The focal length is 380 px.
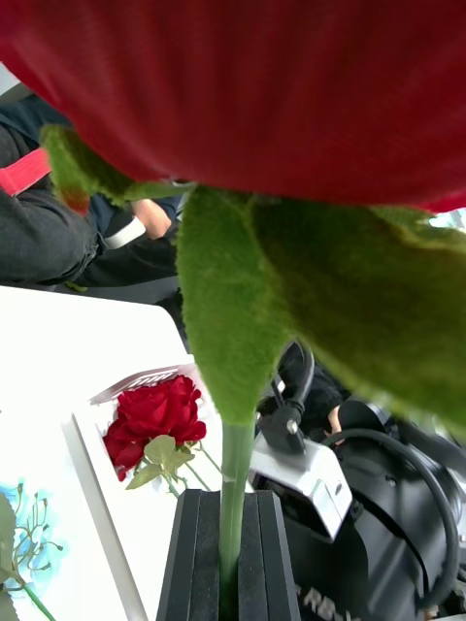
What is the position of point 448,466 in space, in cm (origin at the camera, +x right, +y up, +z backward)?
(13.9, -10.0, -24.0)

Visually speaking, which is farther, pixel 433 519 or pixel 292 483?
pixel 433 519

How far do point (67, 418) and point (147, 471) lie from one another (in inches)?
5.44

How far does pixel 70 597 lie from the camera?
17.13 inches

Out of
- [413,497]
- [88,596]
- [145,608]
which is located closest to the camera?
[413,497]

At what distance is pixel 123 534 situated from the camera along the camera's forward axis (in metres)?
0.503

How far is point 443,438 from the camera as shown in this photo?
241mm

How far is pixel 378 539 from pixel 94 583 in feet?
1.416

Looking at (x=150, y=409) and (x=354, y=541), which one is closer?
(x=354, y=541)

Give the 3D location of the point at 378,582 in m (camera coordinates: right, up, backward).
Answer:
(0.068, -0.126, -0.174)

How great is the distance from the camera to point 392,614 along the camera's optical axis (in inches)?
6.66

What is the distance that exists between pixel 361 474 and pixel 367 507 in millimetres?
20

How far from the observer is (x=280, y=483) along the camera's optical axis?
160 mm

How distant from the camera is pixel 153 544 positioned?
1.849 ft

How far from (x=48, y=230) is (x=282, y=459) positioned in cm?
68.8

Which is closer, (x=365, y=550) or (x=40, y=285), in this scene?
(x=365, y=550)

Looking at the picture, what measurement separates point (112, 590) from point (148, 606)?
5.2 centimetres

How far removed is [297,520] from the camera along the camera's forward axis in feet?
0.574

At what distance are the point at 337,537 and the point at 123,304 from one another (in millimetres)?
702

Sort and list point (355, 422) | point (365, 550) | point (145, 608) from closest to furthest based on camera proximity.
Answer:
point (365, 550) → point (355, 422) → point (145, 608)

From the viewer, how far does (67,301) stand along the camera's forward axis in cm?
67.1

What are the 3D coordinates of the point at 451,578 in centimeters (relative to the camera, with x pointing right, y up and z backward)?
(10.9, -13.2, -18.5)

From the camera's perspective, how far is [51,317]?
2.030 feet
